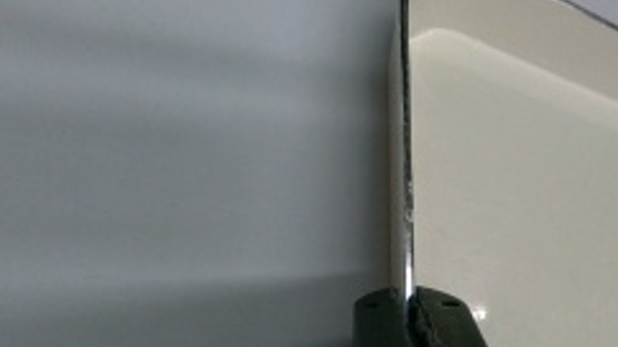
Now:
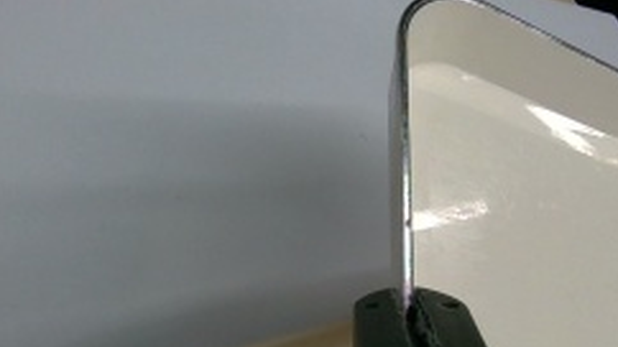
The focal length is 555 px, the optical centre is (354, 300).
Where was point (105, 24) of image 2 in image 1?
[108, 119]
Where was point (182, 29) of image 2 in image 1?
[263, 126]
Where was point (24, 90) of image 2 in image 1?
out of view
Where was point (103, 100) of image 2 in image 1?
[51, 307]
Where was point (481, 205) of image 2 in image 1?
moved
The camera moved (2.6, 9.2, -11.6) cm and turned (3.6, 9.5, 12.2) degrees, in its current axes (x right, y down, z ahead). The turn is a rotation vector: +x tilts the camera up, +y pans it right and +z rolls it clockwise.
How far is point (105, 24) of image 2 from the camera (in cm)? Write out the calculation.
Match in image 1: (108, 119)
Lens distortion: small
With the camera's turn undone = (108, 119) rotated by (-3.6, -9.5, -12.2) degrees = (-39, 211)
Disparity in y = 211 − 24 = 187 px
Pixels from centre = 211 − 300 = -89 px
Depth = (focal length × move down − pixels from centre × move ahead) / disparity = (555 × 9.2 − (-89) × (-11.6)) / 187 = (5106 − 1032.4) / 187 = 4073.6 / 187 = 21.8 cm
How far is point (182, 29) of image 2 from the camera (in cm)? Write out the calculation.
Match in image 1: (263, 126)
Lens distortion: small
With the camera's turn undone = (263, 126) rotated by (-3.6, -9.5, -12.2) degrees = (135, 190)
Disparity in y = 190 − 29 = 161 px
Pixels from centre = 190 − 300 = -110 px
Depth = (focal length × move down − pixels from centre × move ahead) / disparity = (555 × 9.2 − (-110) × (-11.6)) / 161 = (5106 − 1276) / 161 = 3830 / 161 = 23.8 cm
